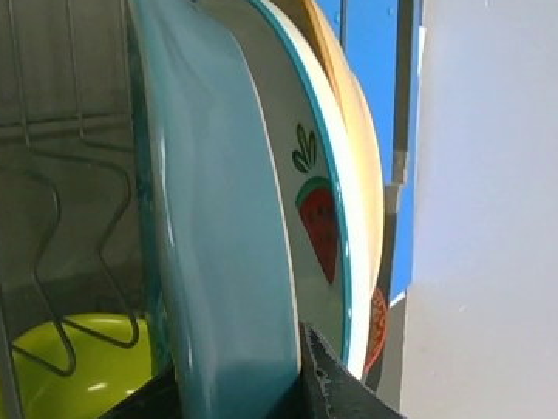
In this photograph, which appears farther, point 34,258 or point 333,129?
point 34,258

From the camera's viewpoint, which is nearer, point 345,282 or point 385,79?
point 345,282

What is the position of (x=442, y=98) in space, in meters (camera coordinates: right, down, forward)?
(0.164, -0.111, 0.619)

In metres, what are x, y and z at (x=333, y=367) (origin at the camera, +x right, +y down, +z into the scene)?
(0.010, 0.029, 0.111)

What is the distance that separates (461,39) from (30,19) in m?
0.429

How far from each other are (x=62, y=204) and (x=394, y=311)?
0.447m

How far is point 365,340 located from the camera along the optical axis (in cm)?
19.4

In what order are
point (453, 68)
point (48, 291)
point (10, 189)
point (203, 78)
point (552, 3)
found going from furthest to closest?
1. point (453, 68)
2. point (552, 3)
3. point (48, 291)
4. point (10, 189)
5. point (203, 78)

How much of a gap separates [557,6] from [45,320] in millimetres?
487

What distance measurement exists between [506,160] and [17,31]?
46.1cm

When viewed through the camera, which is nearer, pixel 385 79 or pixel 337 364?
pixel 337 364

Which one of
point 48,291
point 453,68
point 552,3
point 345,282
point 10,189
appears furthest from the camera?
point 453,68

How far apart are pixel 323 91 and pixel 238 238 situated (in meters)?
0.108

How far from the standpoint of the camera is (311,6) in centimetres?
24.4

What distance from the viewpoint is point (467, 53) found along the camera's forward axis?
594mm

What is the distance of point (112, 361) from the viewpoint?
0.296 metres

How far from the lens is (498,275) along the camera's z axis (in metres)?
0.622

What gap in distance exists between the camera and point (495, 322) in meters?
0.635

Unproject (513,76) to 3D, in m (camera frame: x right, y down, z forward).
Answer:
(0.218, -0.123, 0.572)

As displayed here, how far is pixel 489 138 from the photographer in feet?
1.964

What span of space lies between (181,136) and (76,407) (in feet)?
0.721

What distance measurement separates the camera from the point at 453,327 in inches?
26.28

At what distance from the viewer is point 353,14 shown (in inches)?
19.29
